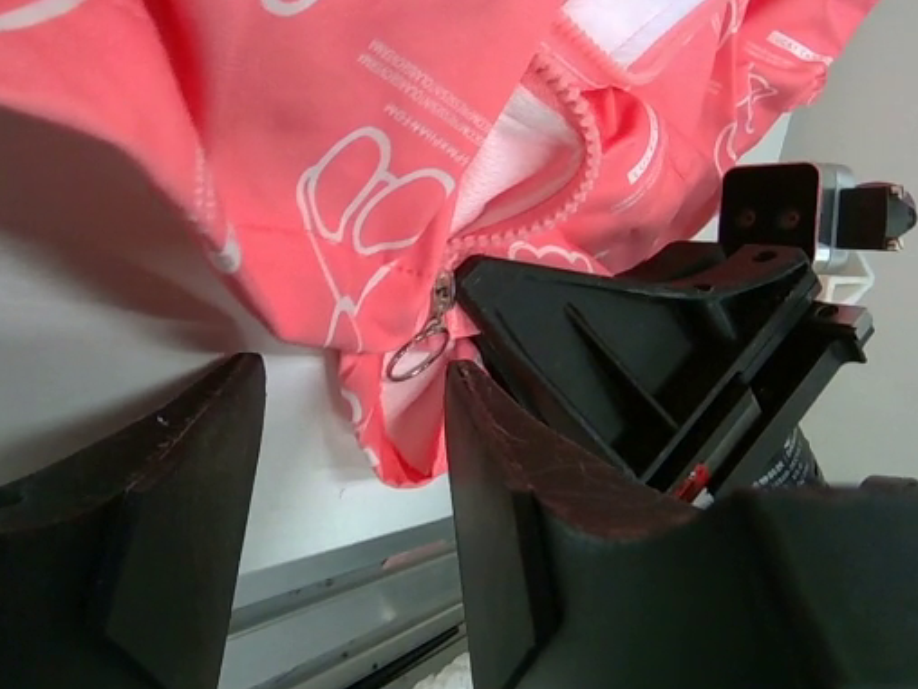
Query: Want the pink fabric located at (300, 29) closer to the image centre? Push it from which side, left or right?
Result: left
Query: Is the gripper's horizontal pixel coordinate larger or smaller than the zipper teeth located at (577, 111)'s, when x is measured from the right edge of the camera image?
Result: larger
